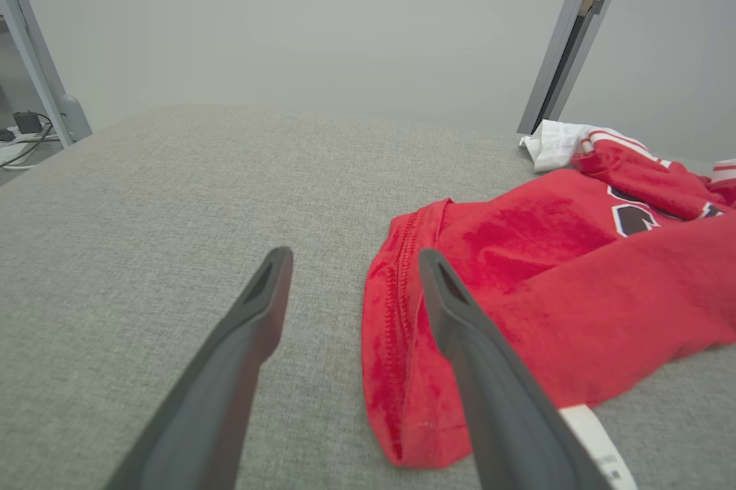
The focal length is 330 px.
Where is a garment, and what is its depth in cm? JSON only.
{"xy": [626, 263], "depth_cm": 16.0}
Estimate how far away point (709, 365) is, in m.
0.152
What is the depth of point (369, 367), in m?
0.142
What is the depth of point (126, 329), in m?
0.153
